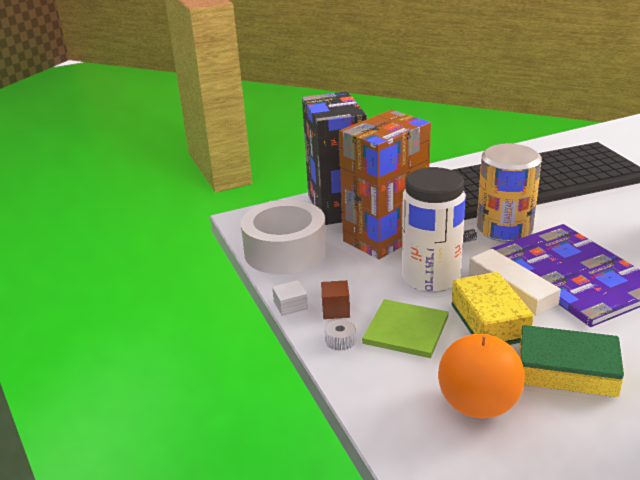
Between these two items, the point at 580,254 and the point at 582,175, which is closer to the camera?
the point at 580,254

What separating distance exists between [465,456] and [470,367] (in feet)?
0.258

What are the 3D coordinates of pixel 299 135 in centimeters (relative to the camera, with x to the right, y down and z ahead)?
(-10.5, -53.3, 371.8)

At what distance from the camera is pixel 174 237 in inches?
113.68

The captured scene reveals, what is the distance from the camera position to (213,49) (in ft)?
9.532

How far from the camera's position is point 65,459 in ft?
6.282

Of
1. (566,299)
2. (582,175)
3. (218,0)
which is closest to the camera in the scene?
(566,299)

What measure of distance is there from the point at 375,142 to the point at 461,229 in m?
0.142

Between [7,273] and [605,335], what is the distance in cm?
245.9

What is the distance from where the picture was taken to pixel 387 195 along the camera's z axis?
35.20 inches

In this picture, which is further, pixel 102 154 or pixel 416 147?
pixel 102 154

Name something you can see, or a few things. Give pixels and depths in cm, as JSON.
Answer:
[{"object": "can", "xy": [508, 191], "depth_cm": 91.1}]

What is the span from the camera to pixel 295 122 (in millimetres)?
3873

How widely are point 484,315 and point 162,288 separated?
1.963m

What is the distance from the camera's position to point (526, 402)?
700mm

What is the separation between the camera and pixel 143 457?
1907 millimetres

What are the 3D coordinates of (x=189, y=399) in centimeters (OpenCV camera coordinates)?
(-37.3, 45.6, 208.7)

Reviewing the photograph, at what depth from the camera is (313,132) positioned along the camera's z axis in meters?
0.970
